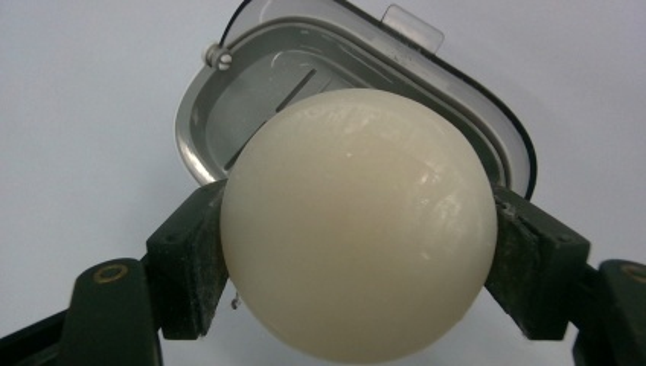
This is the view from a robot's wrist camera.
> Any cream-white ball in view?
Yes.
